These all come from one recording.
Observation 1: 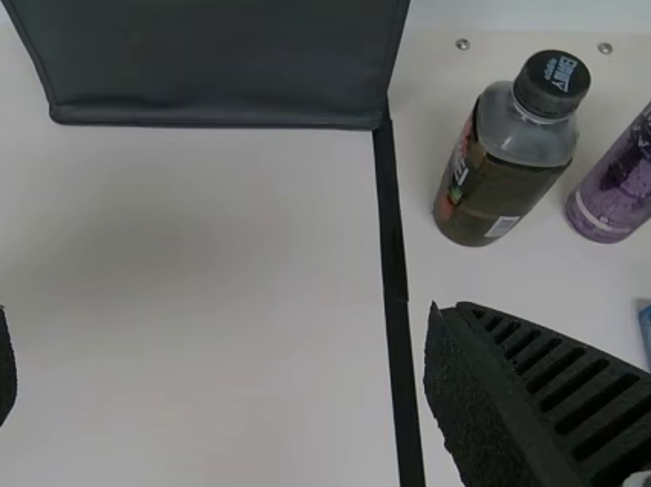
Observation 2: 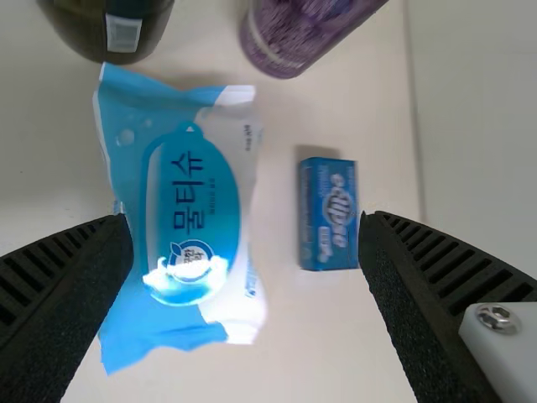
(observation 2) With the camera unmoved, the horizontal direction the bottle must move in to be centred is right.
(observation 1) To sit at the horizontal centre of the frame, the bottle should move left.
